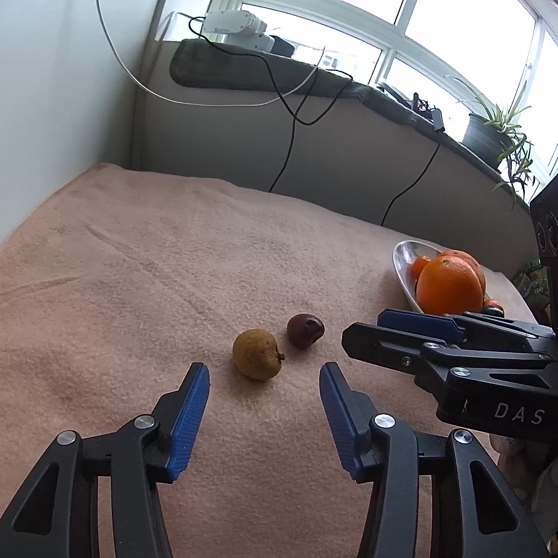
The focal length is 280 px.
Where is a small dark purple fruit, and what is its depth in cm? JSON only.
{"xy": [304, 330], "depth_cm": 17.5}
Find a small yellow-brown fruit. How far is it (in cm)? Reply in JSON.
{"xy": [257, 354], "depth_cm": 14.5}
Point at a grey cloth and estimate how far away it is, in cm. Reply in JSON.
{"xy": [252, 67], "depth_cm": 31.6}
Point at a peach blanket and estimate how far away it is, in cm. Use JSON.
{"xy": [126, 287], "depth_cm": 17.4}
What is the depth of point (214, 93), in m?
0.346
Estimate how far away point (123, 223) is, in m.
0.220
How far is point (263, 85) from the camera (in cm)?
33.8
